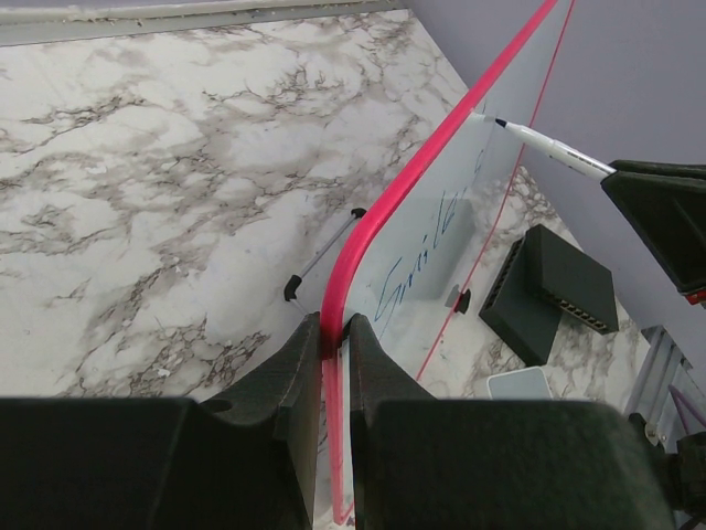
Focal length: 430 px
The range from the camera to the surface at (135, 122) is 38.4 cm.
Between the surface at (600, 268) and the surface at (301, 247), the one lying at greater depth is the surface at (600, 268).
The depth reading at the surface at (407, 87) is 62.8 cm.
